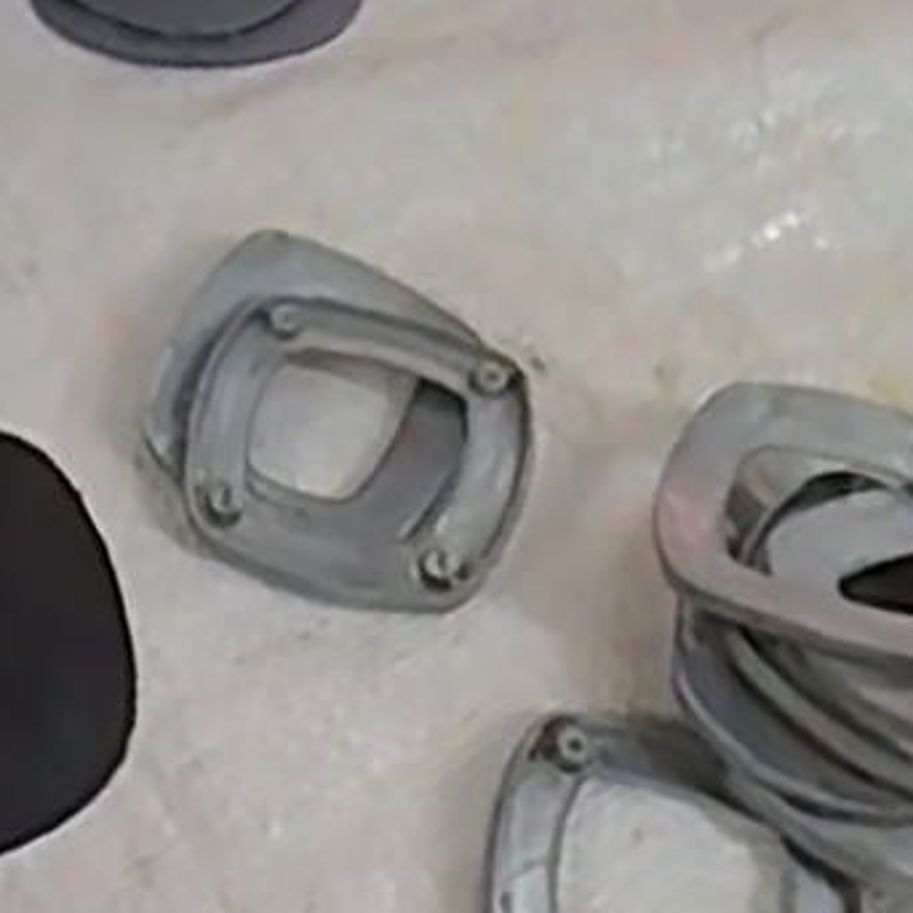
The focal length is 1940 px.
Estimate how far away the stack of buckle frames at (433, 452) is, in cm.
36.4
